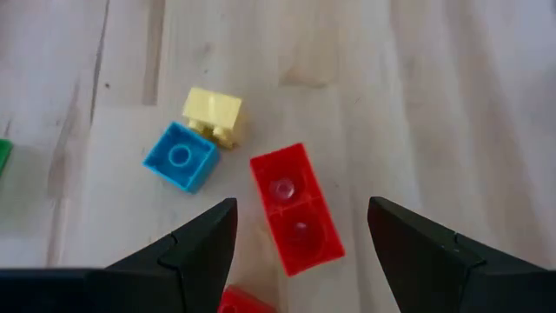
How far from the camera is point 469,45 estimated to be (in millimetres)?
217

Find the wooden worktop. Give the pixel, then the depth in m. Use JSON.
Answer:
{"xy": [452, 103], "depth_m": 0.204}

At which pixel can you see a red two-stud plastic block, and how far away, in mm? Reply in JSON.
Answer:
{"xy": [295, 209], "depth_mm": 145}

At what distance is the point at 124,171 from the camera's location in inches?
7.31

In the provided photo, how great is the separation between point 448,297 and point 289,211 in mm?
88

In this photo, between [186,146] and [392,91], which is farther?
[392,91]

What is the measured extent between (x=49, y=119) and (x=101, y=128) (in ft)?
0.124

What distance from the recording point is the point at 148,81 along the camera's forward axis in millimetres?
203

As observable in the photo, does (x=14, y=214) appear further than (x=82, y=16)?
No

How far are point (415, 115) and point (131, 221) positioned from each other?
20.5 cm

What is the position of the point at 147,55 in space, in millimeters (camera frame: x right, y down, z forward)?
(-99, -77, 208)

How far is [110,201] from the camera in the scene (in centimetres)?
18.0

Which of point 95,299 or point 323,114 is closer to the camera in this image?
point 95,299

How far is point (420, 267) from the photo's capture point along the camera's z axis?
0.243 ft

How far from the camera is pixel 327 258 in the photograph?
14.0 centimetres

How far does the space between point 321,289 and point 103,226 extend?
0.463ft

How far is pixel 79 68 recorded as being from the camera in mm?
204

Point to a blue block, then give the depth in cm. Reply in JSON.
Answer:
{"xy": [181, 156], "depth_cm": 17.0}

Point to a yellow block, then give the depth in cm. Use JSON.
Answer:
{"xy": [214, 110], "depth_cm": 16.4}

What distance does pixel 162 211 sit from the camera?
0.589 feet

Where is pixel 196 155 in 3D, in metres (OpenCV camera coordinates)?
(-0.050, -0.002, 0.170)
